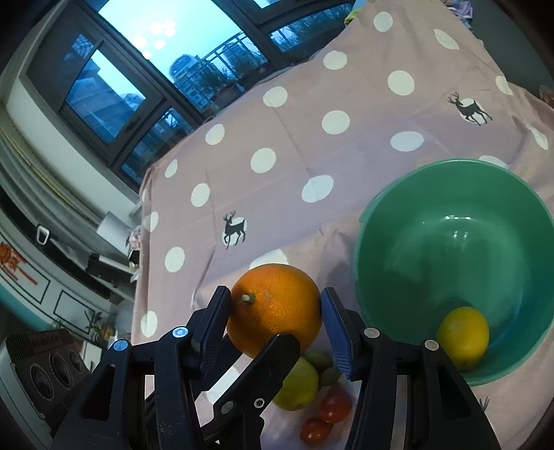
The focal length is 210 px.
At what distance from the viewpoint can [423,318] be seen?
0.160 meters

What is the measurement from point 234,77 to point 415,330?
4.382 ft

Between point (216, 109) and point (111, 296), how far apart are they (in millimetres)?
2219

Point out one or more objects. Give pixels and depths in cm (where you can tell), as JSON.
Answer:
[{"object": "yellow-green fruit", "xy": [300, 384], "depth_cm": 15.8}, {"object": "green bowl", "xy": [416, 225], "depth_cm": 20.3}, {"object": "yellow lemon", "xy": [462, 337]}]

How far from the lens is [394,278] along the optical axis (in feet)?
0.650

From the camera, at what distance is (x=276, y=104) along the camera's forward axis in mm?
474

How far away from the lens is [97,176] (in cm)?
97.1

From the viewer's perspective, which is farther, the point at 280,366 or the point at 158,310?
the point at 158,310

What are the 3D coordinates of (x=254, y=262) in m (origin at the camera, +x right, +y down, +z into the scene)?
(-0.031, 0.039, 0.318)

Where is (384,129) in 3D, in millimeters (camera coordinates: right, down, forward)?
(219, -214, 349)

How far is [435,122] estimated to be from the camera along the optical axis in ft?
0.929

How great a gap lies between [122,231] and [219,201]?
87.0 cm

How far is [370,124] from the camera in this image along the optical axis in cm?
37.4

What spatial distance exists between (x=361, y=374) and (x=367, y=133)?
1.425 feet

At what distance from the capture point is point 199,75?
0.898 m

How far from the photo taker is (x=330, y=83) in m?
0.414

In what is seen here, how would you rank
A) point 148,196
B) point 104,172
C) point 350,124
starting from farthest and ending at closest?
point 104,172 → point 148,196 → point 350,124

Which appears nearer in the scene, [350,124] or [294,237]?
[294,237]
